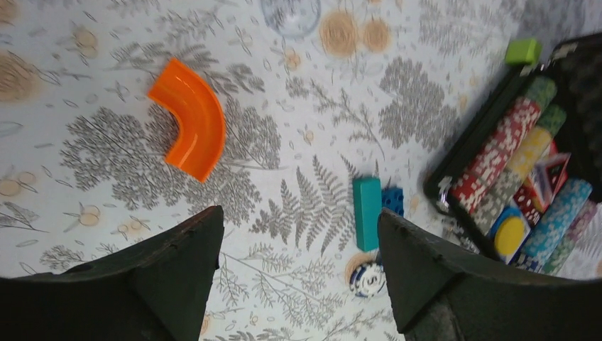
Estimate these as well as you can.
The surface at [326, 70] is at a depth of 10.7 inches.
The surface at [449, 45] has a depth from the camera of 12.9 inches.
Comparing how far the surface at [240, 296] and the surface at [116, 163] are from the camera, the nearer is the surface at [116, 163].
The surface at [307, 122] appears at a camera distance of 10.7 inches.
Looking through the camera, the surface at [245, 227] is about 10.5 inches away.
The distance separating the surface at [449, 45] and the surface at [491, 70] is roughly 3.1 inches.
